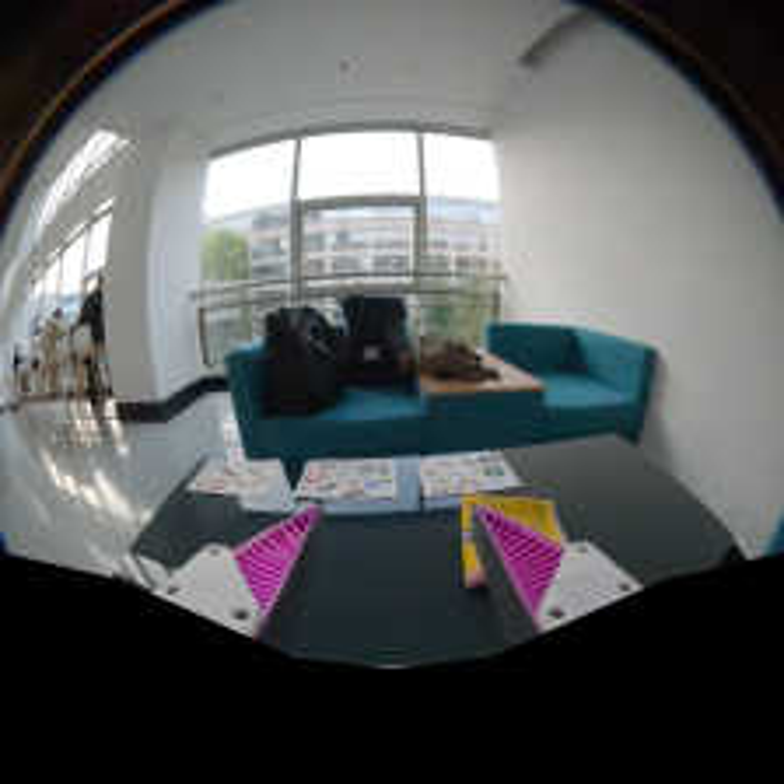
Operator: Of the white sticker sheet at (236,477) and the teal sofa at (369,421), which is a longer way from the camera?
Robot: teal sofa
